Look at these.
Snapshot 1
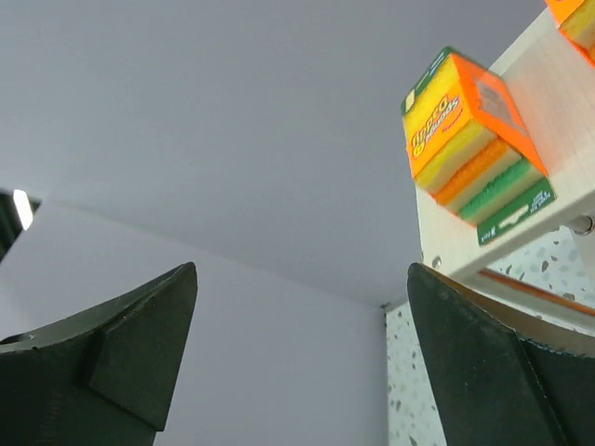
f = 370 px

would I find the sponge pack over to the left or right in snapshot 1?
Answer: Right.
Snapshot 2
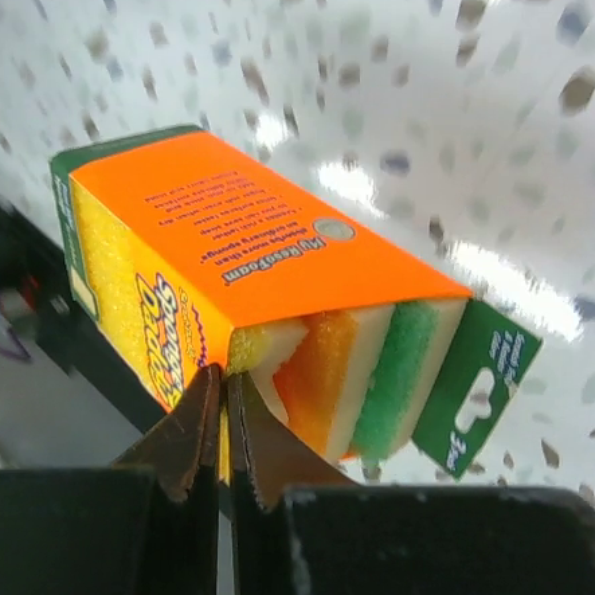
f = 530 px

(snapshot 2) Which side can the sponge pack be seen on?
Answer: Left.
